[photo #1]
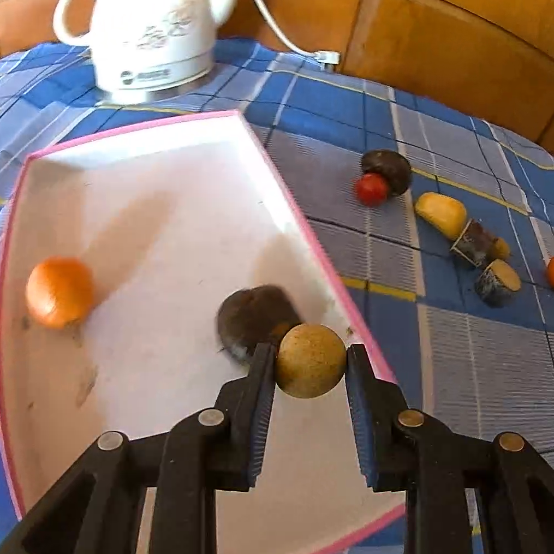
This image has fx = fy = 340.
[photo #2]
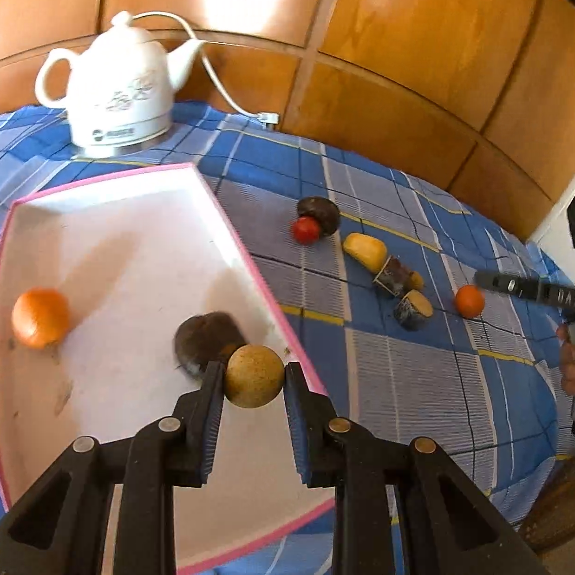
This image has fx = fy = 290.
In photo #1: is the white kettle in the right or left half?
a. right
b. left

b. left

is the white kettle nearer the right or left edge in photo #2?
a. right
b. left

b. left

